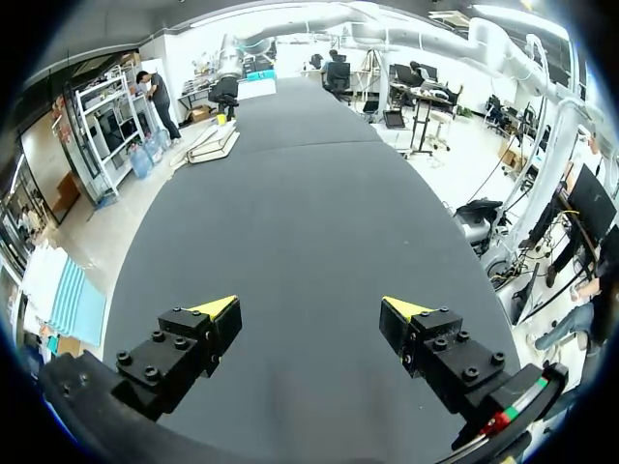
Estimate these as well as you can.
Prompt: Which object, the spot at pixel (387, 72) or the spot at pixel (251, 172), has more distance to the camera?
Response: spot at pixel (387, 72)

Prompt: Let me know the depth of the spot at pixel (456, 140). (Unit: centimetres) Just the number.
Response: 257.4

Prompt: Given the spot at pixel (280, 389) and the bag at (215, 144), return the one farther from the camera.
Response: bag at (215, 144)

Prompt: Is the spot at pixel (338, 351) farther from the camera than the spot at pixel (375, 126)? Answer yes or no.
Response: No

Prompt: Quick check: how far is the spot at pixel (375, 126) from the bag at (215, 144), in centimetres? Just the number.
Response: 182.5

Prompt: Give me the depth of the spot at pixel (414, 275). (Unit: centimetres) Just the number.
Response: 26.8

